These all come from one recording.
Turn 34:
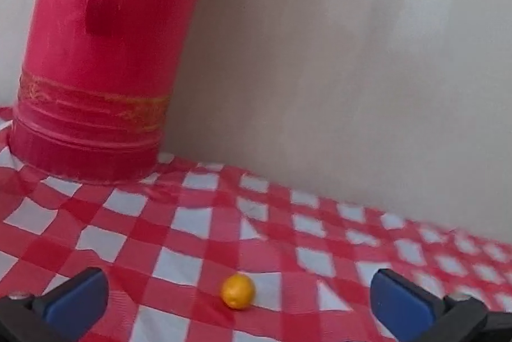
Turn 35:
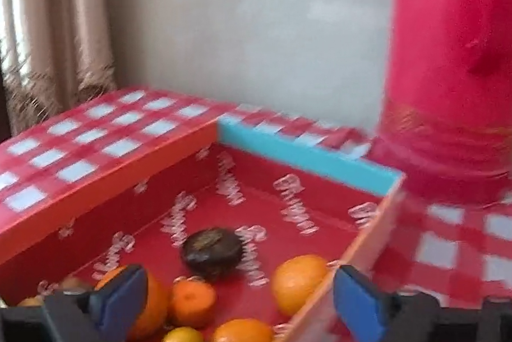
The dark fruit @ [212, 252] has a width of 4.1cm.
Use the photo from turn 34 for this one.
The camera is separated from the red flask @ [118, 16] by 29.4cm.
